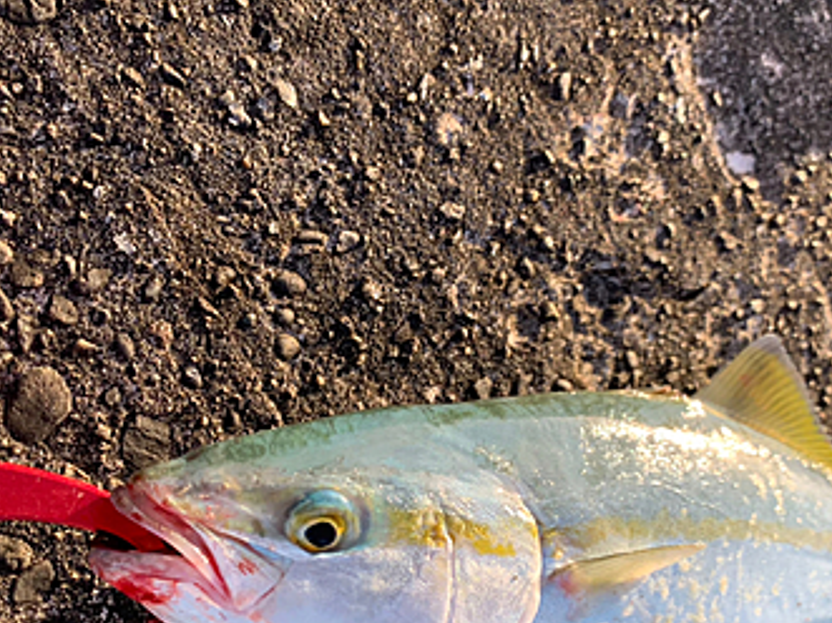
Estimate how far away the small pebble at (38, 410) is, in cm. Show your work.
Opposite edges: (35, 366), (35, 444)
Actual size ≈ 2.6 cm
Size in the image = 444 - 366 = 78 px
Focal length ≈ 940 px
Depth = focal length × actual size / size in the image = 940 × 2.6 / 78 = 31.3 cm
